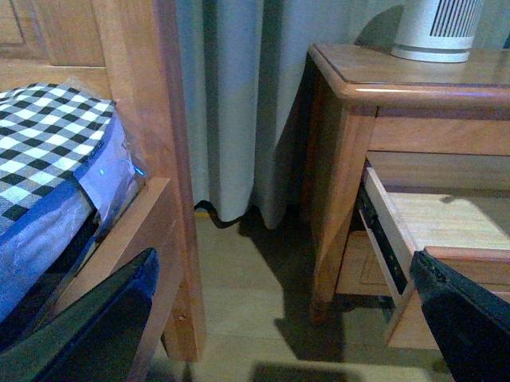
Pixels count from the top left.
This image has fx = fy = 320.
> How far forward must the end effector still travel before its fingertips draw even with the drawer at [438, 203], in cm?
29 cm
> Determine if the drawer at [438, 203] is positioned left of the end effector.
nope
